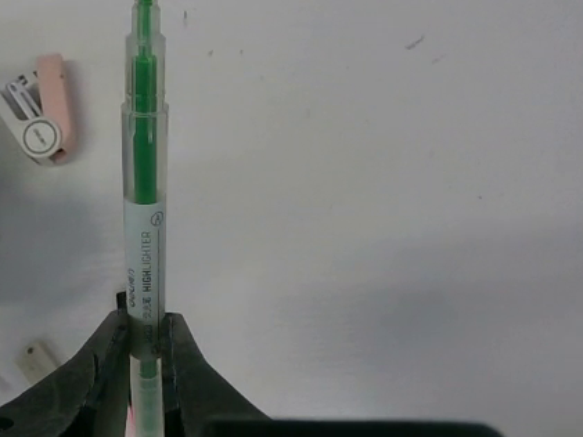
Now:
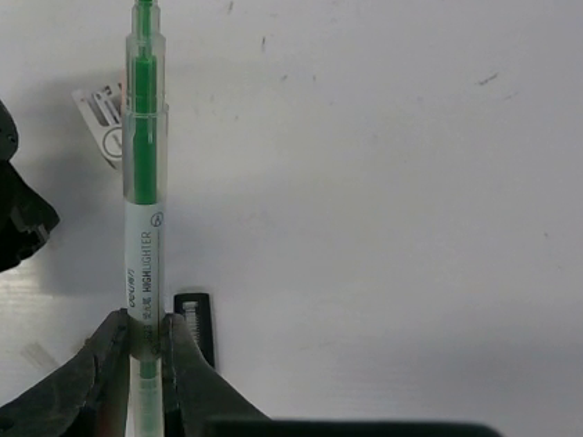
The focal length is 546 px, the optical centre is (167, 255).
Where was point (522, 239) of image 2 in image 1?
[458, 204]
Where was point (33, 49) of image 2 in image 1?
out of view
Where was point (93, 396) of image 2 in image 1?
on the gripper
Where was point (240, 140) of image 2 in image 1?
[170, 124]
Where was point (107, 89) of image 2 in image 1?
[22, 78]
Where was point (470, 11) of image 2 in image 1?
out of view
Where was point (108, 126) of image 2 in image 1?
[27, 120]
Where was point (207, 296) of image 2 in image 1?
hidden
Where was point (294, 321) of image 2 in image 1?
[242, 308]
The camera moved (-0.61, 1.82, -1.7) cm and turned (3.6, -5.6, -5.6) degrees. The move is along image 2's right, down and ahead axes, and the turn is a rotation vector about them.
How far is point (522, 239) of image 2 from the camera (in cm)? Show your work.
Match in image 1: (458, 204)
Lens distortion: small
Without the rotation = (458, 204) rotated by (-3.6, 5.6, 5.6) degrees = (532, 269)
Shift in y = 269 - 239 = 30 px
Pixels from centre = 269 - 255 = 14 px
Depth = (focal length · move down - pixels from centre · move ahead) / shift = (546 · 1.82 - 14 · (-1.7)) / 30 = (993.72 - (-23.8)) / 30 = 1017.52 / 30 = 33.9 cm
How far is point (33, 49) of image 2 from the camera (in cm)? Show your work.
Match in image 1: out of view, so can't triangulate
Depth by eye ≈ 40.5 cm
